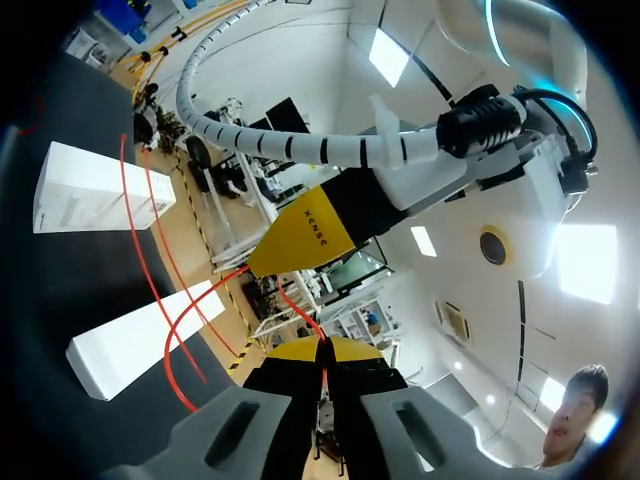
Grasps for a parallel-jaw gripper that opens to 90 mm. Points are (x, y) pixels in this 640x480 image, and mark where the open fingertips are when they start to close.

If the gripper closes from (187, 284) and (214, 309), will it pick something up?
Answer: Yes

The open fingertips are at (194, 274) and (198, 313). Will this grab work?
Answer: Yes

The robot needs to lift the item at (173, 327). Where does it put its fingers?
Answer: [[191, 290], [202, 307]]

